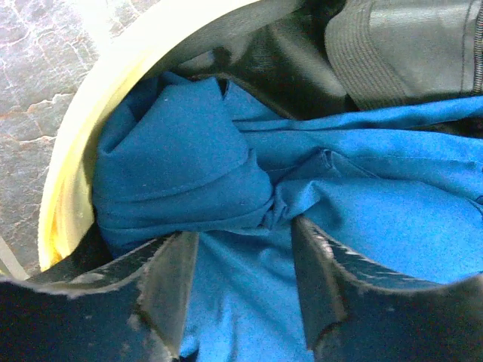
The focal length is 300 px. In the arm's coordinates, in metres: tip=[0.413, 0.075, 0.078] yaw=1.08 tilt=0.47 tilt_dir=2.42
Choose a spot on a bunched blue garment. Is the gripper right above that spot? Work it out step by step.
Bunched blue garment: at (181, 158)
Where the gripper would land: (241, 218)
Offset right in the picture ~ -0.023 m
Offset up in the picture ~ 0.045 m
Picture right, in the arm's axes = (cos(yaw), sin(yaw)) = (cos(1.08), sin(1.08)) = (0.471, 0.882)
Picture up, in the arm's axes = (-sin(yaw), cos(yaw)) = (-0.882, 0.471)
Move = offset right * picture right + offset up * picture up = -0.023 * (0.471, 0.882) + 0.045 * (-0.882, 0.471) = (-0.051, 0.001) m
New position = tip + move = (0.413, 0.075) + (-0.051, 0.001) = (0.362, 0.076) m
Length of the move = sqrt((-0.051)**2 + 0.001**2) = 0.051 m
Lined up (within 0.02 m)? 0.051 >= 0.02, so no
